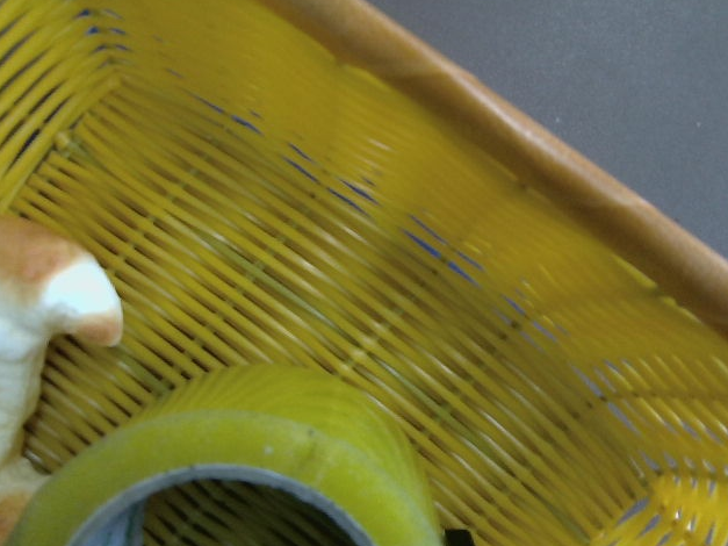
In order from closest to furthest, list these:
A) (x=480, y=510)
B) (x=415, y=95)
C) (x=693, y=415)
1. (x=415, y=95)
2. (x=693, y=415)
3. (x=480, y=510)

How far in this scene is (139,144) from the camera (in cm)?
17.1

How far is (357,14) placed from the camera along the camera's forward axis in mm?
109

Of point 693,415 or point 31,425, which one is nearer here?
point 693,415

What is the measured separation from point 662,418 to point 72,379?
179mm

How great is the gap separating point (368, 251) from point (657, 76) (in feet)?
0.35

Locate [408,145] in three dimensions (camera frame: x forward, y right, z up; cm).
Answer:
(14.0, 1.2, 3.3)

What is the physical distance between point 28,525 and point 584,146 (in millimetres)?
177

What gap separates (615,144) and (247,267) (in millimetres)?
124

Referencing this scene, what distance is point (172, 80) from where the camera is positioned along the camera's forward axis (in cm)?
16.6

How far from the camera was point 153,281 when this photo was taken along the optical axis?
17.0 centimetres

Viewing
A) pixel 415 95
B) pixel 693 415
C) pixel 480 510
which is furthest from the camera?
pixel 480 510

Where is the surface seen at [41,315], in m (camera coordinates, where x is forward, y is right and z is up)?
(0.145, -0.087, -0.011)

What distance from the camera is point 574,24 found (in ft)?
0.56

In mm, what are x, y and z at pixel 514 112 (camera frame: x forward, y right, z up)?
(111, 31, 33)

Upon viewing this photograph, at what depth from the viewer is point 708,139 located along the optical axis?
0.17m

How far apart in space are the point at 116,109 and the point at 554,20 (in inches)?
5.60

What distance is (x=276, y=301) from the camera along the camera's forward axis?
0.558 ft

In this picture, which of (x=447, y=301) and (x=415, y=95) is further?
(x=447, y=301)

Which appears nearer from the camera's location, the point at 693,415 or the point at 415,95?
the point at 415,95

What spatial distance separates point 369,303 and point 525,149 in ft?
0.24

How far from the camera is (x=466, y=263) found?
0.16 m

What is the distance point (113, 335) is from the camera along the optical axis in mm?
155
